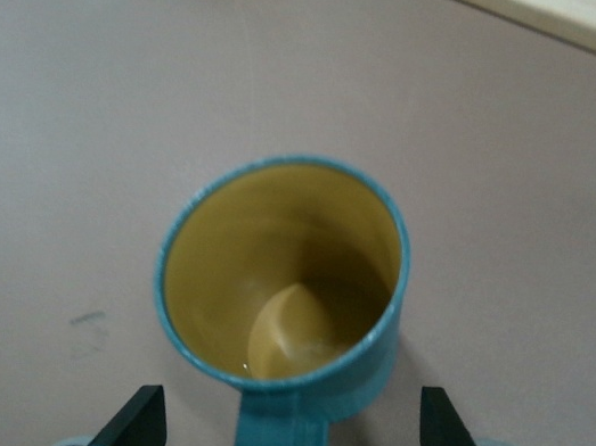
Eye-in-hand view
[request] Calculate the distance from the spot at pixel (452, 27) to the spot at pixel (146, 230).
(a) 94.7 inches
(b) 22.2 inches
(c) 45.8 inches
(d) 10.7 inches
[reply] d
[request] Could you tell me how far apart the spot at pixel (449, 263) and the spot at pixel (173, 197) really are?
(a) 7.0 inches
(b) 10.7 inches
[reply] a
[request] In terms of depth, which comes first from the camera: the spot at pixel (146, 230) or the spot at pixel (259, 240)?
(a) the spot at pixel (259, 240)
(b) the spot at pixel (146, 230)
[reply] a
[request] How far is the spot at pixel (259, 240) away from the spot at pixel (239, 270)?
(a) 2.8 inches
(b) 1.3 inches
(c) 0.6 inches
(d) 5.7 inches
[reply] c
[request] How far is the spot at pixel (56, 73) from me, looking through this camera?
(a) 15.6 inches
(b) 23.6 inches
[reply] a
